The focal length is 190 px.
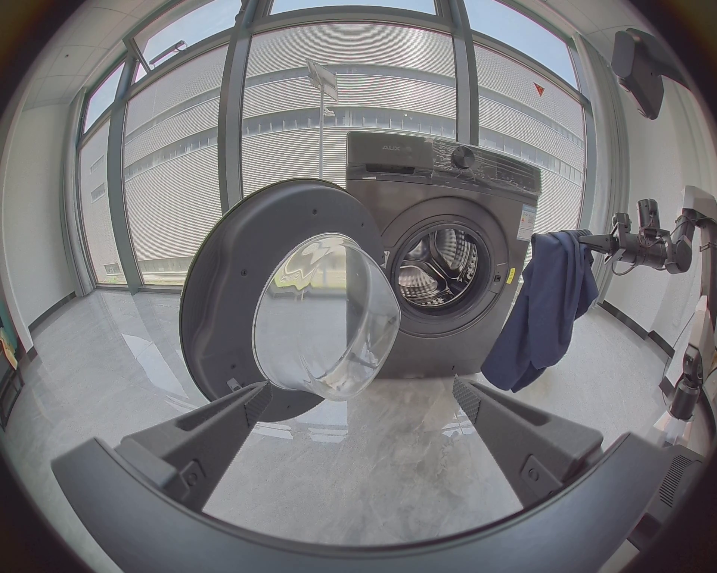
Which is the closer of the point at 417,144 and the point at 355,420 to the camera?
the point at 417,144

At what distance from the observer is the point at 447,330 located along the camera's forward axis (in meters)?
0.628

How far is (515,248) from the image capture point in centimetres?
49.4

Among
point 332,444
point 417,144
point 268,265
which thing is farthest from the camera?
point 332,444

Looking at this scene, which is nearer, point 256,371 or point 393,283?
point 256,371

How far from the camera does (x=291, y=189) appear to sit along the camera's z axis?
0.225 meters

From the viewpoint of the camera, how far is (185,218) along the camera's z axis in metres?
1.069

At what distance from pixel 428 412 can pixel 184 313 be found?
0.754 metres

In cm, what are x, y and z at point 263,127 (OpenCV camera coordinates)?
(-60.3, -102.0, 94.8)

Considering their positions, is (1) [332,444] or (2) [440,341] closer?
(1) [332,444]

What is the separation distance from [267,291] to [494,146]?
160.5cm

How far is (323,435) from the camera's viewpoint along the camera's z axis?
1.731 feet

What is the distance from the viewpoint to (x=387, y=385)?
0.719 metres

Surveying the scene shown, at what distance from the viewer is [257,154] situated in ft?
3.349

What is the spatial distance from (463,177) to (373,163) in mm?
232

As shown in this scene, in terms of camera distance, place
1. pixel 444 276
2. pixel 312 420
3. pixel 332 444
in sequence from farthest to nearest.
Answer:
1. pixel 444 276
2. pixel 312 420
3. pixel 332 444

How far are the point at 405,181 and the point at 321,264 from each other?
0.322m

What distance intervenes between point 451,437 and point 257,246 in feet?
2.481

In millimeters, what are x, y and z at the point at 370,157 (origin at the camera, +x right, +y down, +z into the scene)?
(30, -305, 409)

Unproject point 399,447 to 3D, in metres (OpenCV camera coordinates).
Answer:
(0.129, 0.506, 0.491)

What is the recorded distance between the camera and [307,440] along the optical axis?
50.6cm

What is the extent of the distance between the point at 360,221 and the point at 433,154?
27.5cm

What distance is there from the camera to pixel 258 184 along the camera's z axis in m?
1.105
